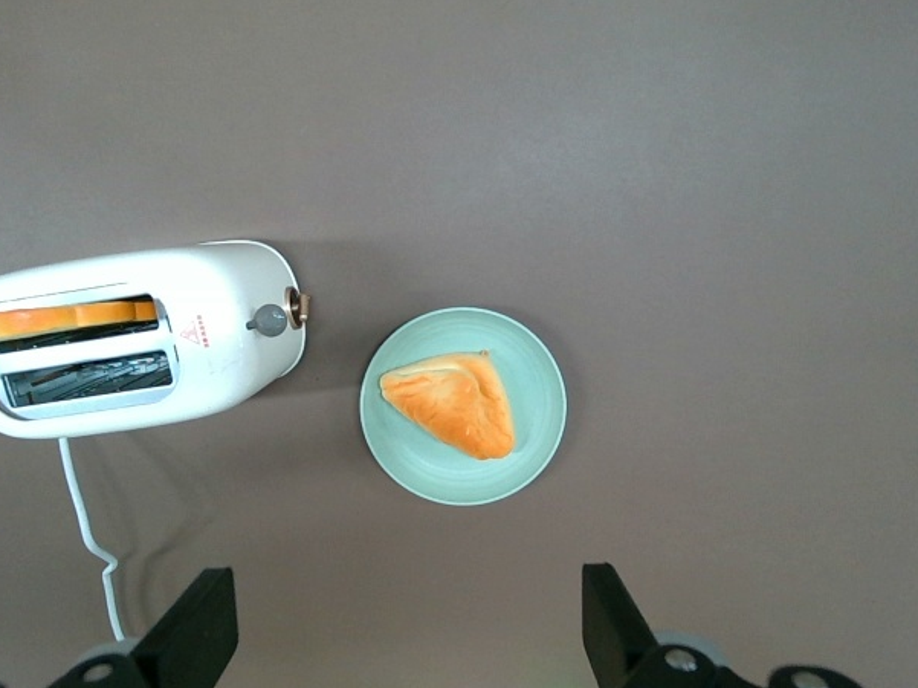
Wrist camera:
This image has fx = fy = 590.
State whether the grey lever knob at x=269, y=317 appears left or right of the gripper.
left

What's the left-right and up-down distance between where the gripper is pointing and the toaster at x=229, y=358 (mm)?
152 to the left, then 19 up

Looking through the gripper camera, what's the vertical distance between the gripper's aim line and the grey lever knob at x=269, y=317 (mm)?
48 up

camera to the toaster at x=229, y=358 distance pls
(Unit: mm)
425

